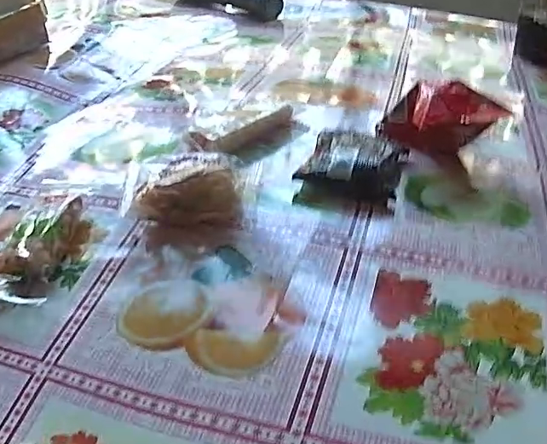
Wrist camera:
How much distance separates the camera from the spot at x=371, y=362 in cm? approximately 22.2 centimeters
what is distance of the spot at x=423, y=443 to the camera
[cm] approximately 18.9 centimeters
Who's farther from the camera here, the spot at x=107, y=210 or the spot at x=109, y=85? the spot at x=109, y=85
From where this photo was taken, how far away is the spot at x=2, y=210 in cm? approximately 32.0 centimeters
